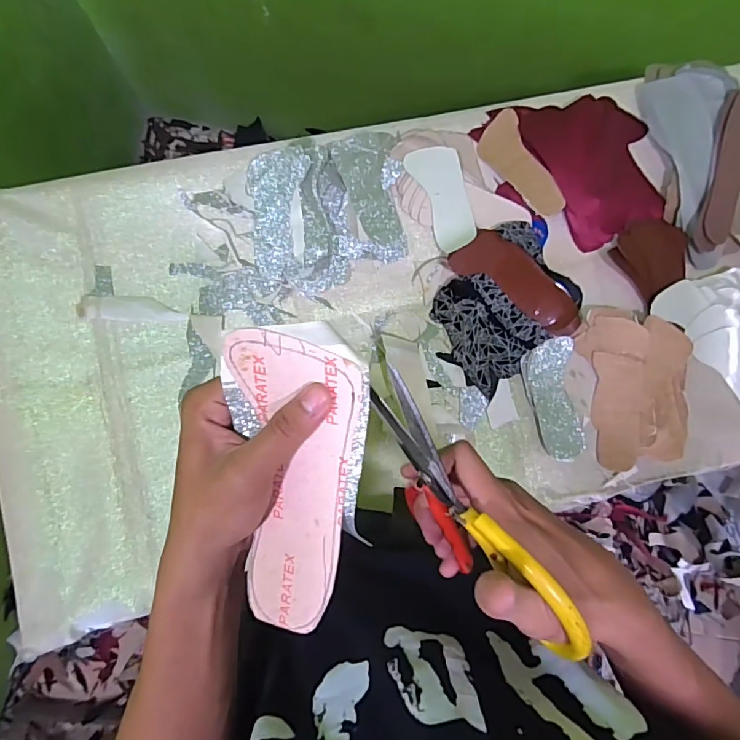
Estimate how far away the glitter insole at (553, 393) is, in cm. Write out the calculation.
Opposite edges: (549, 340), (564, 460)
Actual span ~ 17.4 cm
Span in pixels = sqrt((564 - 549)**2 + (460 - 340)**2) = 121 px
Focal length ~ 480 px
Depth = focal length * actual span / span in pixels = 480 * 17.4 / 121 = 69.0 cm
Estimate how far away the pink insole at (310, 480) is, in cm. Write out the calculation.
Opposite edges: (283, 325), (312, 631)
Actual span ~ 16.7 cm
Span in pixels = sqrt((312 - 283)**2 + (631 - 325)**2) = 307 px
Depth = focal length * actual span / span in pixels = 480 * 16.7 / 307 = 26.1 cm
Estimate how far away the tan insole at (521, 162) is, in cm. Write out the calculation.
Opposite edges: (495, 115), (553, 216)
Actual span ~ 17.3 cm
Span in pixels = sqrt((553 - 495)**2 + (216 - 115)**2) = 116 px
Depth = focal length * actual span / span in pixels = 480 * 17.3 / 116 = 71.6 cm
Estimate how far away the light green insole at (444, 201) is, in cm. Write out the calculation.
Opposite edges: (424, 148), (466, 245)
Actual span ~ 15.4 cm
Span in pixels = sqrt((466 - 424)**2 + (245 - 148)**2) = 106 px
Depth = focal length * actual span / span in pixels = 480 * 15.4 / 106 = 69.7 cm
